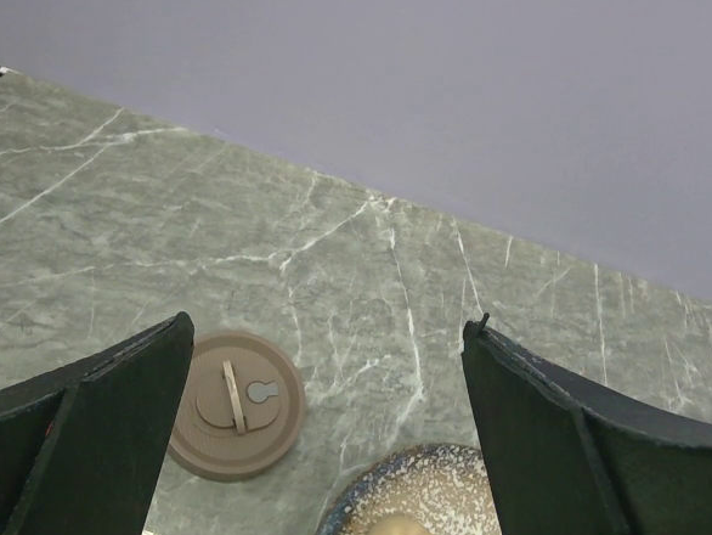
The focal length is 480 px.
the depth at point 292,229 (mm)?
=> approximately 512 millimeters
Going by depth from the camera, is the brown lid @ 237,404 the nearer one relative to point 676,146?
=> yes
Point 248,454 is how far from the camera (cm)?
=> approximately 35 centimeters
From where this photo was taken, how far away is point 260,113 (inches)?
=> approximately 21 inches
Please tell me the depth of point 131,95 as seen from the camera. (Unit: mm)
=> approximately 517 millimeters
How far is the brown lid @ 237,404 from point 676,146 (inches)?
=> approximately 22 inches
